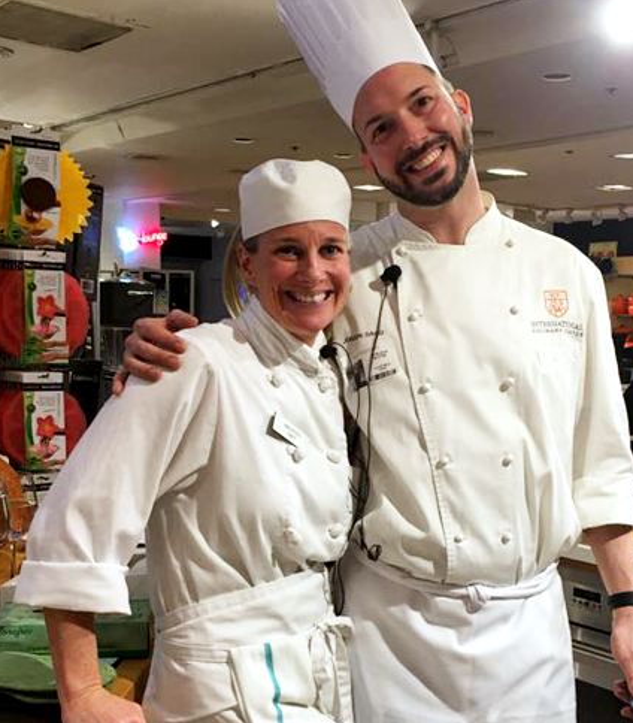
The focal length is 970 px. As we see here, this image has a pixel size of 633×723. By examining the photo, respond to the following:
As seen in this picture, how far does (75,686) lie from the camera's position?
4.12ft

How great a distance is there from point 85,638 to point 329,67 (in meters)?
1.00

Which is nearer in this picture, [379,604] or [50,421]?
[379,604]

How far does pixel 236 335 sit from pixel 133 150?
708 centimetres

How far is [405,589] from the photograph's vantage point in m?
1.51

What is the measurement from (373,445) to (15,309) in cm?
194

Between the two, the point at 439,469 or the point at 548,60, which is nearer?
the point at 439,469

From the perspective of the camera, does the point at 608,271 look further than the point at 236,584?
Yes

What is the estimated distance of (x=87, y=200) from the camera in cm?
330

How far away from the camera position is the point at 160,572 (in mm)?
1361

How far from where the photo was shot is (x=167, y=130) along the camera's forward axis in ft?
23.8

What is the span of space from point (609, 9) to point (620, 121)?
2410mm

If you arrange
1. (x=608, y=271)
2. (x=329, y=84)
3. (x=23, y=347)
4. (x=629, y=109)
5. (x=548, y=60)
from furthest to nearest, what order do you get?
(x=608, y=271) > (x=629, y=109) > (x=548, y=60) > (x=23, y=347) > (x=329, y=84)

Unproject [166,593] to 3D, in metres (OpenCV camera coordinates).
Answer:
(-0.21, 0.32, 1.35)

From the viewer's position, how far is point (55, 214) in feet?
10.3

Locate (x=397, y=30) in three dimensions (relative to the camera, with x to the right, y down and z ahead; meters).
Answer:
(0.13, -0.54, 1.60)

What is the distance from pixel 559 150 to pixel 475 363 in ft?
22.2

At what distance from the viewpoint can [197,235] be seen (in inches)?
729

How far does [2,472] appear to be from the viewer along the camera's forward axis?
8.92ft

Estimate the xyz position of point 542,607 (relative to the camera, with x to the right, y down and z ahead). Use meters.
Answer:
(0.37, 0.40, 1.56)

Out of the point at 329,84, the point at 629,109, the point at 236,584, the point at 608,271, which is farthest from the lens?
the point at 608,271

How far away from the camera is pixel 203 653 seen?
1317 millimetres

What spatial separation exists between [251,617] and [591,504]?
64 cm
